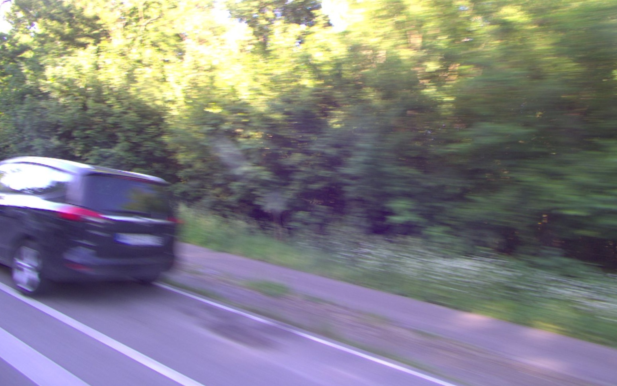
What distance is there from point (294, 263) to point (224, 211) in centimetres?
583

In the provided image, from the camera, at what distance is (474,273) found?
8.06 m

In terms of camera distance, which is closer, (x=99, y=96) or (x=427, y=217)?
(x=427, y=217)

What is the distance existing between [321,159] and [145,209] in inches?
283

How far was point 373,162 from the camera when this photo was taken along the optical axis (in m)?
8.82

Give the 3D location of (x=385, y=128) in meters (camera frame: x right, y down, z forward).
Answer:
(1.73, -1.38, 8.74)

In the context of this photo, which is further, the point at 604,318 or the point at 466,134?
the point at 466,134

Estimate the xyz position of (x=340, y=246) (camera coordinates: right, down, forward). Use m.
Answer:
(0.92, 1.43, 10.91)

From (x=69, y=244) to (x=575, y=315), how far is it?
7.65 m

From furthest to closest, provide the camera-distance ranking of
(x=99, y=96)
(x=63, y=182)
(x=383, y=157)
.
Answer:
(x=99, y=96) → (x=383, y=157) → (x=63, y=182)

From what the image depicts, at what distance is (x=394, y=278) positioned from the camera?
8840mm

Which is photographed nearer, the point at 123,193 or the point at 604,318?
the point at 123,193

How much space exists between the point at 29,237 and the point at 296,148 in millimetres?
8277

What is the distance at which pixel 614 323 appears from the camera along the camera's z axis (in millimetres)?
6446

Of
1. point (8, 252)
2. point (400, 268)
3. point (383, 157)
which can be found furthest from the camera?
point (383, 157)

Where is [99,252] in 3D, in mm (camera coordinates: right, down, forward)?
(-2440, 669, 4663)

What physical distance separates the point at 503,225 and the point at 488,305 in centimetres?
200

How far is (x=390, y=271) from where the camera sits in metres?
8.71

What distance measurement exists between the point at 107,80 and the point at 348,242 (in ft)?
45.5

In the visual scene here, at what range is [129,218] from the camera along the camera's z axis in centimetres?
495

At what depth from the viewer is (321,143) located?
11.4 metres

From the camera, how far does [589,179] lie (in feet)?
23.1

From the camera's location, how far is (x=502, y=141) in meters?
8.22
